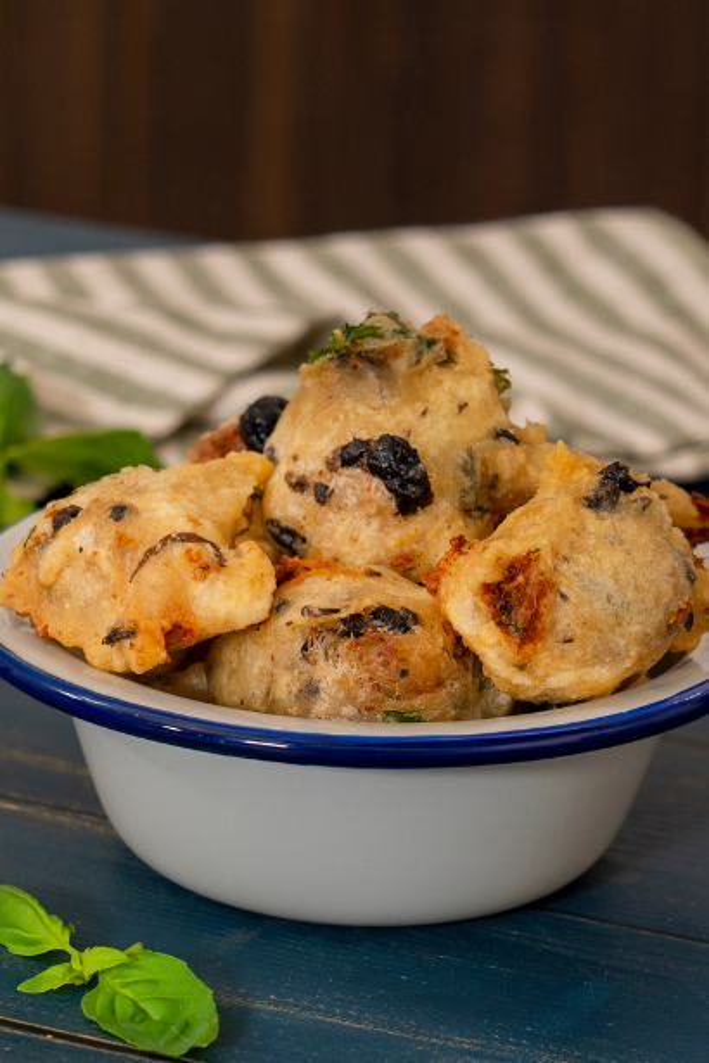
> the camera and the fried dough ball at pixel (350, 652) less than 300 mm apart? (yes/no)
no
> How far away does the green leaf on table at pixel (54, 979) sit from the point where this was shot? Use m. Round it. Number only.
0.41
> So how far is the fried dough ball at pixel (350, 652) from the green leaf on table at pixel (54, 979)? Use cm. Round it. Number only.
10
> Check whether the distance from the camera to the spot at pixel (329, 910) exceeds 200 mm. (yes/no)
yes
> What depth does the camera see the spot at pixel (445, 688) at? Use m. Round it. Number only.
0.42
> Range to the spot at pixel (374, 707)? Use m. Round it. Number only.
0.41
